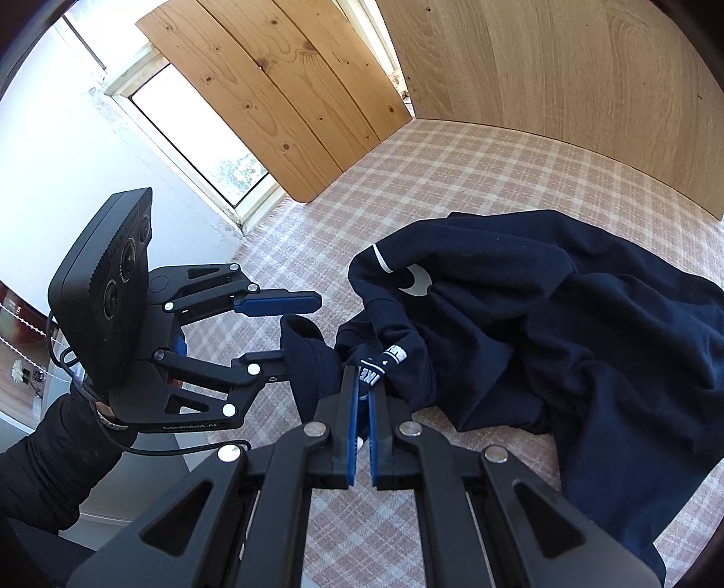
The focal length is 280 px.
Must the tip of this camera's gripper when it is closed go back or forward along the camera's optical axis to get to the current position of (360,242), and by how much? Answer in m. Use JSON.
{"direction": "forward", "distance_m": 0.166}

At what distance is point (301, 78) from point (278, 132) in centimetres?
9.0

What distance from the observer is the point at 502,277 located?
129 millimetres

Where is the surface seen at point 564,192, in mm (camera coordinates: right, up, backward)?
(222, 120, -230)

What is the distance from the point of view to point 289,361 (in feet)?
0.45

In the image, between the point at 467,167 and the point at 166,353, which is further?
the point at 467,167

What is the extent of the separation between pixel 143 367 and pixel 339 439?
0.10 metres

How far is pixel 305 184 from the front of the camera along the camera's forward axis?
0.38 m

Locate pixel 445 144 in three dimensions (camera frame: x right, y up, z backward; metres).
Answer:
(0.114, 0.218, -0.329)

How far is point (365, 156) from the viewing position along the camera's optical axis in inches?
15.39

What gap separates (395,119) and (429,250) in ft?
1.25

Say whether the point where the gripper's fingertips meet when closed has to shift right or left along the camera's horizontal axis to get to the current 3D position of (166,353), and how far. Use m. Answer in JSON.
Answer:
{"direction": "left", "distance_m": 0.098}

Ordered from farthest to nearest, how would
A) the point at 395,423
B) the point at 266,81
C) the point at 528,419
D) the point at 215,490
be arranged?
the point at 266,81
the point at 528,419
the point at 395,423
the point at 215,490

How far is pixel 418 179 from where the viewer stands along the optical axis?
1.018 feet

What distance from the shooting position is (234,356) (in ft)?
1.03

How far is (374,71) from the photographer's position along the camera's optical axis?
1.080 ft

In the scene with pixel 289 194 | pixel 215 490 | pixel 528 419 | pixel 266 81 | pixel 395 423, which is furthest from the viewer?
pixel 289 194

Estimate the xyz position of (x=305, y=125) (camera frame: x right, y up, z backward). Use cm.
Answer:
(-8.1, 24.7, -32.9)

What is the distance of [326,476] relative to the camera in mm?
63

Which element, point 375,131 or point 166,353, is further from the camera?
point 375,131

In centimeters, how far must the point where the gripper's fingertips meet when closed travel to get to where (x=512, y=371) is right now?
10.0

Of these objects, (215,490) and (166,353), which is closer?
(215,490)

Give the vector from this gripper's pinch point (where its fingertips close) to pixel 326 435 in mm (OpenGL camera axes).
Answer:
(-12, -2, 56)

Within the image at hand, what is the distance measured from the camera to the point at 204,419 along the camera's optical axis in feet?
0.33

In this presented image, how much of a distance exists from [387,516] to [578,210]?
0.34 metres

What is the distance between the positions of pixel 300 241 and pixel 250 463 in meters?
0.31

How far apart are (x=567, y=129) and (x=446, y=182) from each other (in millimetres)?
195
